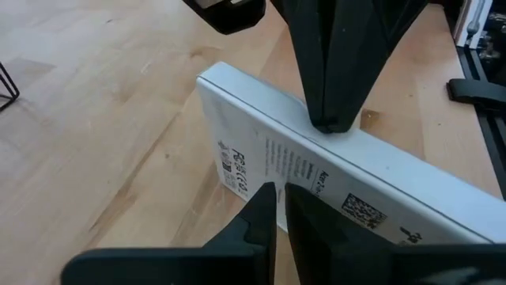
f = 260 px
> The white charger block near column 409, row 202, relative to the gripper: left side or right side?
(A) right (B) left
(A)
